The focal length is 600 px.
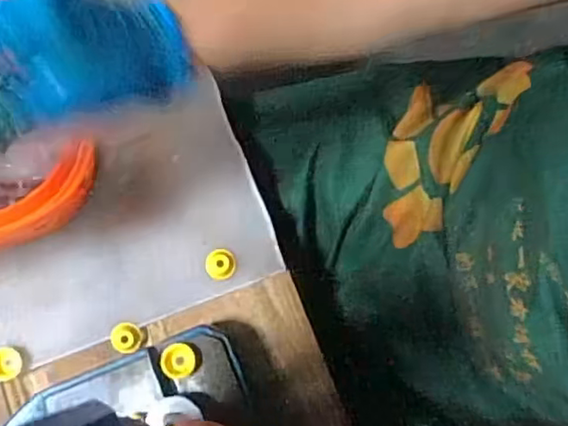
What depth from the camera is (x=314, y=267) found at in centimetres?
57.2

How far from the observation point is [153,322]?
0.499 m

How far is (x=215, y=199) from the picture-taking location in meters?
0.525

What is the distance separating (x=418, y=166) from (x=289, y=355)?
192mm

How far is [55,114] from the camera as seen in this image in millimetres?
282

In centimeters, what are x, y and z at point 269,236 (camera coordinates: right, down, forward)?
(-1.3, 2.0, 51.9)

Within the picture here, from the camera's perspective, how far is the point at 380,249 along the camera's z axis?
21.46 inches

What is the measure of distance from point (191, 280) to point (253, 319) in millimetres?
65

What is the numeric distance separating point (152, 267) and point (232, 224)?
78 millimetres

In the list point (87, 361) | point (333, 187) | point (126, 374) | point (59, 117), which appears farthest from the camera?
point (333, 187)

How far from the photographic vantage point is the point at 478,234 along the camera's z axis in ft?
1.485

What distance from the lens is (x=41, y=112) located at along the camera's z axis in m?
0.278

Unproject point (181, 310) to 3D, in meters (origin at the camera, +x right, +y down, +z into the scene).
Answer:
(-0.087, 0.083, 0.505)

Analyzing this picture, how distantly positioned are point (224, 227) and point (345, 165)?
12.4cm

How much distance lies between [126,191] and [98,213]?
0.030m

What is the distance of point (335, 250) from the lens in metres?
0.570

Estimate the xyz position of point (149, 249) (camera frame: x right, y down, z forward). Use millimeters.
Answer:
(-117, 32, 519)

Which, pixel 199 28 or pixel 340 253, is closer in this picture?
pixel 199 28

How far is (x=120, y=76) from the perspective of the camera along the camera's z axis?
29.4 centimetres

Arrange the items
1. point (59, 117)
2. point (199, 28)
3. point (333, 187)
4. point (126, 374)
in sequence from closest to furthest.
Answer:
1. point (59, 117)
2. point (199, 28)
3. point (126, 374)
4. point (333, 187)

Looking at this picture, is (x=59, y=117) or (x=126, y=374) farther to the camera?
(x=126, y=374)

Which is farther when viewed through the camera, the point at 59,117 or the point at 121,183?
the point at 121,183

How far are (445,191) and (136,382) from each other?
0.285 metres
